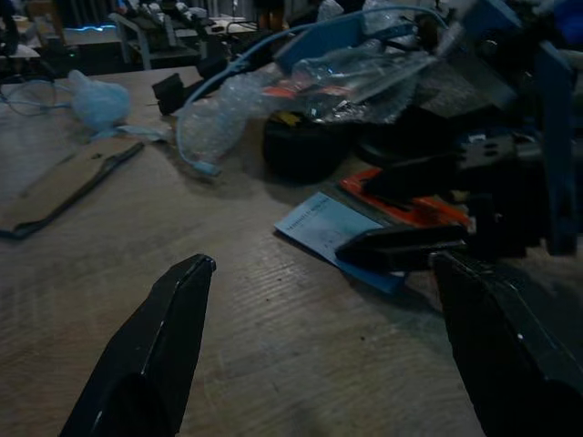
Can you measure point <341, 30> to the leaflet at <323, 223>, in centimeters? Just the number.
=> 22.0
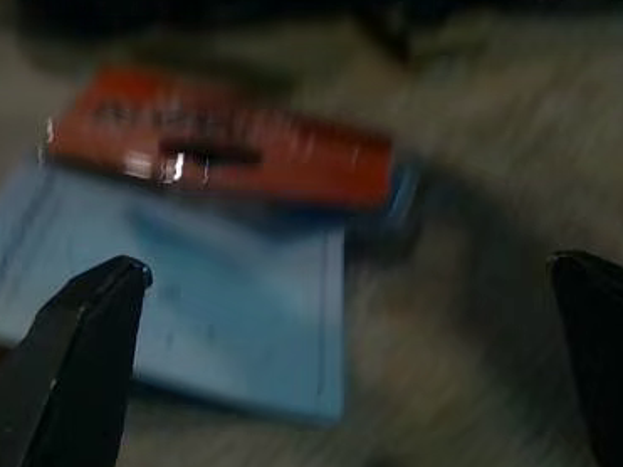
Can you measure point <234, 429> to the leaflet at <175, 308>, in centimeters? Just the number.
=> 3.2
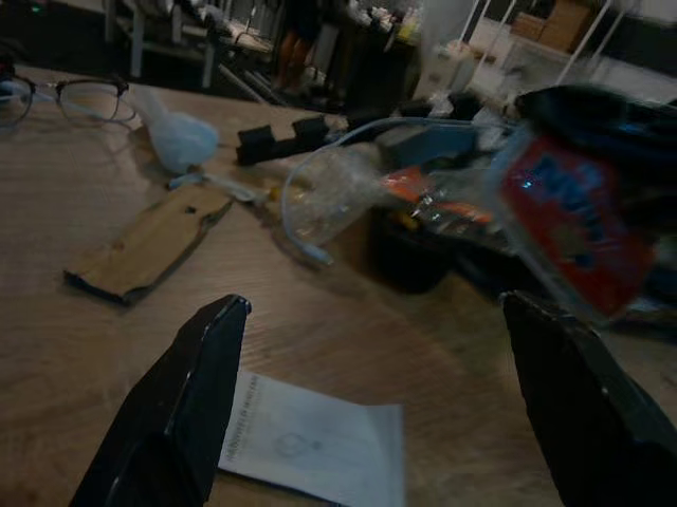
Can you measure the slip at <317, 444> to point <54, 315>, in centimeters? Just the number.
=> 14.0
